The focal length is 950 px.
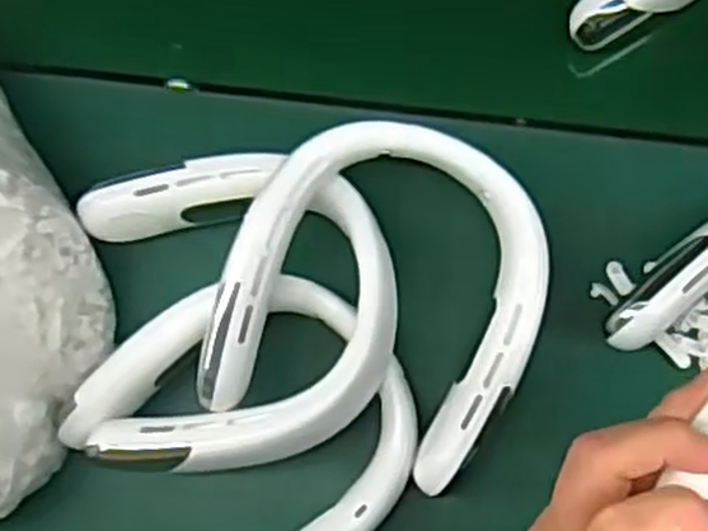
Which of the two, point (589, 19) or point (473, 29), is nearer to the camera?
point (589, 19)

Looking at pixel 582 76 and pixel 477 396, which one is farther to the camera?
pixel 582 76

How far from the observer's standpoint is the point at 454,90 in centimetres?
69.5

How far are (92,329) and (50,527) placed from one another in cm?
14.4

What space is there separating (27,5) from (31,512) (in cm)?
35.7

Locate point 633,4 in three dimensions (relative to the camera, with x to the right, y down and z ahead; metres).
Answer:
(0.176, -0.163, 0.595)

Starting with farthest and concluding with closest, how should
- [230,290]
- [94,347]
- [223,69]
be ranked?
1. [223,69]
2. [94,347]
3. [230,290]

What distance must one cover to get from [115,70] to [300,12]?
0.136m

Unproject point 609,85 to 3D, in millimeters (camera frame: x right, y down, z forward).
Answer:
(184, -129, 680)

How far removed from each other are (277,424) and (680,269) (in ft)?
0.842

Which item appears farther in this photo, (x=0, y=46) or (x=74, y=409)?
(x=0, y=46)

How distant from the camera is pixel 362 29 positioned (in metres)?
0.690

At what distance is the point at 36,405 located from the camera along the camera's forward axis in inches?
22.70

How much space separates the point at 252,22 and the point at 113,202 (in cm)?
17.1

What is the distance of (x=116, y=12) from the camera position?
0.703m

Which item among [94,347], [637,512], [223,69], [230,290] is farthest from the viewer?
[223,69]

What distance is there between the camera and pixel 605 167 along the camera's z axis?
2.137 ft

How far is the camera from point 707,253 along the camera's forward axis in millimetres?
552

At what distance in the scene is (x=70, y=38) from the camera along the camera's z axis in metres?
0.694

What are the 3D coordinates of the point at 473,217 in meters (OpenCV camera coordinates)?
(0.082, -0.032, 0.646)

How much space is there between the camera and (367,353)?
550mm

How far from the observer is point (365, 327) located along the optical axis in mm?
555

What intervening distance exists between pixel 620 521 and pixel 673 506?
0.052ft
